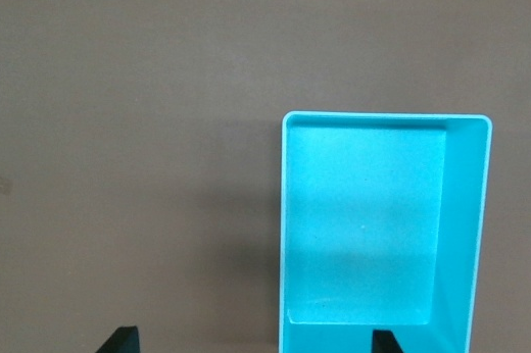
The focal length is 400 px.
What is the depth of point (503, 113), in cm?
55.0
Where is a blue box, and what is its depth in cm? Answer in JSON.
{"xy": [383, 189], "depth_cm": 56.2}
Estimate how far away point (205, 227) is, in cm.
56.8
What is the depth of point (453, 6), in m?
0.526
